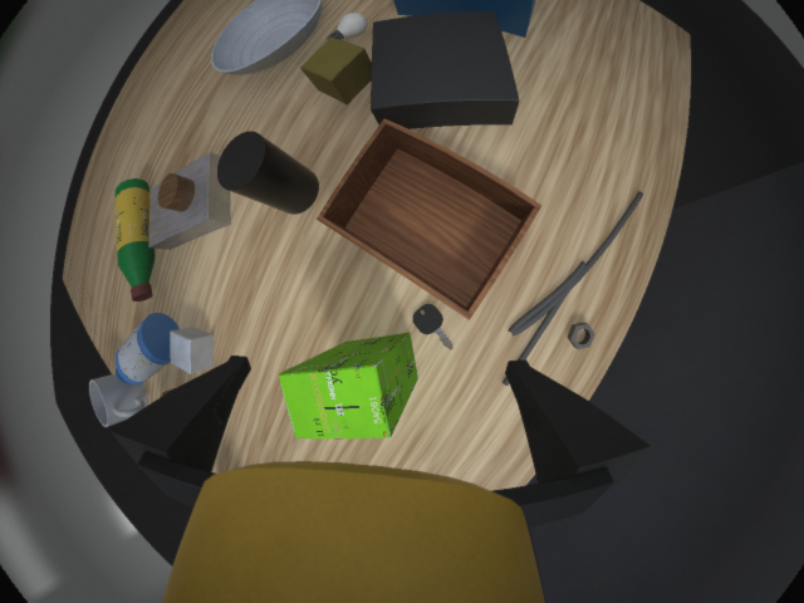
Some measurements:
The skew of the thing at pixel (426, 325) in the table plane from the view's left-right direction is 51°.
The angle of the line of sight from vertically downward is 11°.
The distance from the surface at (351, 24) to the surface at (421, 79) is 13.3 cm.
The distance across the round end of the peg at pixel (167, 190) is 3.7 cm.
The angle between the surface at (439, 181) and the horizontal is 0°.
